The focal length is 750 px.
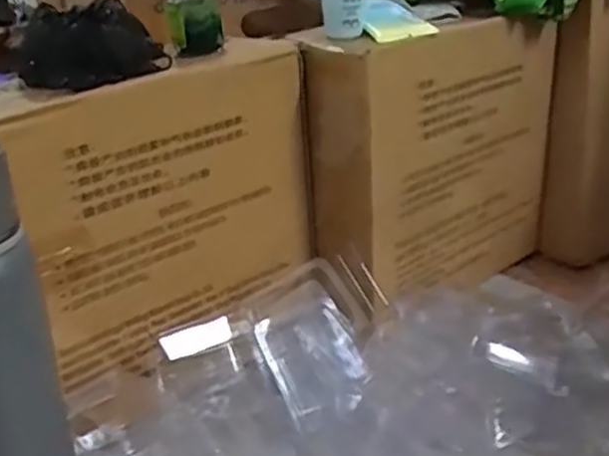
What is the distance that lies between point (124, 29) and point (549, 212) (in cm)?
51.4

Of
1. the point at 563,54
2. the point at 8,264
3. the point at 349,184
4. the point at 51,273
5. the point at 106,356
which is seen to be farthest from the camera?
the point at 563,54

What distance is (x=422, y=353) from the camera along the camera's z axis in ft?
2.019

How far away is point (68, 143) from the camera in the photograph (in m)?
0.511

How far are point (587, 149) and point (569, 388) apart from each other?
0.306 m

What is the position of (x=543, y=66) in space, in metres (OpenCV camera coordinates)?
(0.242, -0.165, 0.774)

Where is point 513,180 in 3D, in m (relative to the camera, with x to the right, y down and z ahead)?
(0.214, -0.049, 0.787)

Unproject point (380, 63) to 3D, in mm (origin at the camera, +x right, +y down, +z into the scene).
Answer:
(61, -134, 609)

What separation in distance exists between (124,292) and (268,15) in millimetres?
405

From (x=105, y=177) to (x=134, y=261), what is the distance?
7.4cm

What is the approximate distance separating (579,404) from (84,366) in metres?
0.374

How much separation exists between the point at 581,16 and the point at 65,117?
0.522m

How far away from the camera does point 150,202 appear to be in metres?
0.571

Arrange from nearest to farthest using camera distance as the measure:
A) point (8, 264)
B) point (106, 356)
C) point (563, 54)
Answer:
point (8, 264)
point (106, 356)
point (563, 54)

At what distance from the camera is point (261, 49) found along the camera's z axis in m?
0.637

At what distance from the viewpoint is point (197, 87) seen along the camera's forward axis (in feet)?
1.874

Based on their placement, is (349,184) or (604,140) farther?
(604,140)

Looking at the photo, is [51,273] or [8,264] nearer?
[8,264]

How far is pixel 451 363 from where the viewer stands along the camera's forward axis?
23.94 inches

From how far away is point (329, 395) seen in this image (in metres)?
0.589

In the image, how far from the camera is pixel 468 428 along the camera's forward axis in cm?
56.5

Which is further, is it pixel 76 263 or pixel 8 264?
pixel 76 263

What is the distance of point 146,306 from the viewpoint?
1.953 ft
